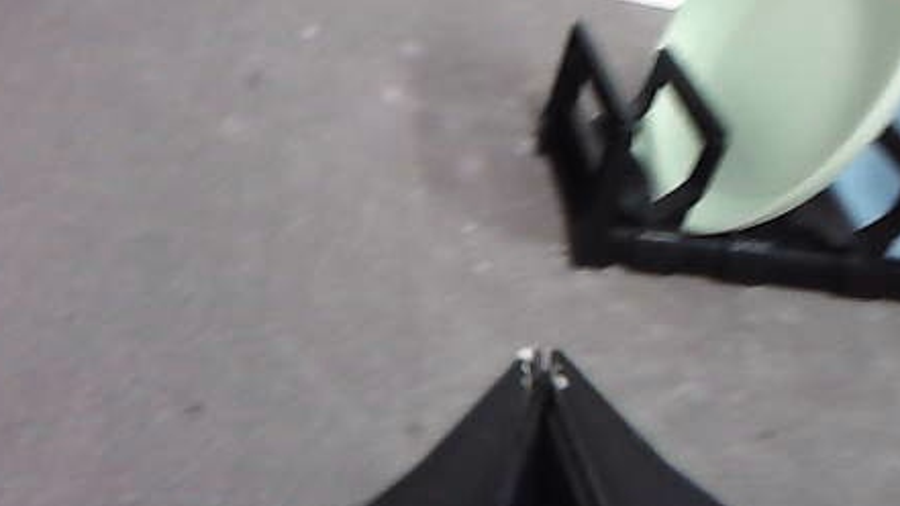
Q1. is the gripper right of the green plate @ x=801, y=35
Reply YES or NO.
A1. NO

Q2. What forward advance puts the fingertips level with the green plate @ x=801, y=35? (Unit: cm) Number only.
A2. 36.8

